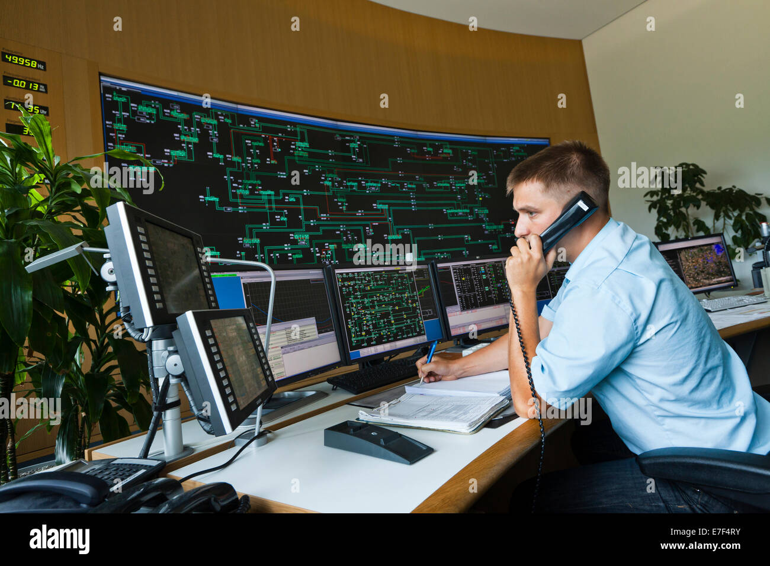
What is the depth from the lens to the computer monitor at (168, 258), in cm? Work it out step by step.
Opposite edges: (124, 202), (155, 327)
True span across the line of sight ≈ 23.6 cm
Apparent span = √((155 - 124)² + (327 - 202)²) = 129 px
Focal length ≈ 470 px
Depth = focal length · true span / apparent span = 470 · 23.6 / 129 = 86.0 cm
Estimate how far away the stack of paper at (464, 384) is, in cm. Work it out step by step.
Opposite edges: (404, 386), (509, 386)
True span across the line of sight ≈ 31.0 cm
Apparent span = 509 - 404 = 105 px
Depth = focal length · true span / apparent span = 470 · 31.0 / 105 = 138.8 cm
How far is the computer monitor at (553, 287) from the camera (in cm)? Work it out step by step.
Opposite edges: (567, 262), (538, 313)
True span across the line of sight ≈ 30.5 cm
Apparent span = √((567 - 538)² + (313 - 262)²) = 59 px
Depth = focal length · true span / apparent span = 470 · 30.5 / 59 = 243.0 cm
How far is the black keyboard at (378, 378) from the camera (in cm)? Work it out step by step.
Opposite edges: (328, 383), (418, 357)
True span across the line of sight ≈ 32.4 cm
Apparent span = √((418 - 328)² + (383 - 357)²) = 94 px
Depth = focal length · true span / apparent span = 470 · 32.4 / 94 = 162.0 cm
